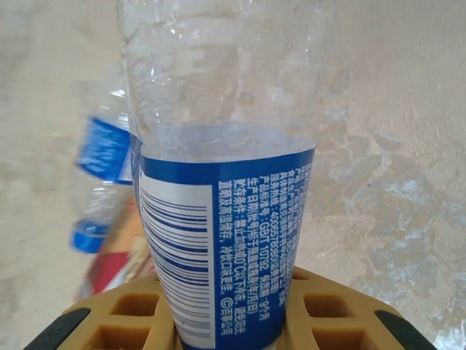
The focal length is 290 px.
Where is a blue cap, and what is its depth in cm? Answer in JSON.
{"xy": [89, 235], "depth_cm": 23.8}
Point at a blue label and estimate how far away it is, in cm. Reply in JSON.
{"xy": [104, 157], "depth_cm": 21.3}
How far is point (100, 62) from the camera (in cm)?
28.8
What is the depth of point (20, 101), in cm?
32.2
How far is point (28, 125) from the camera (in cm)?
31.6
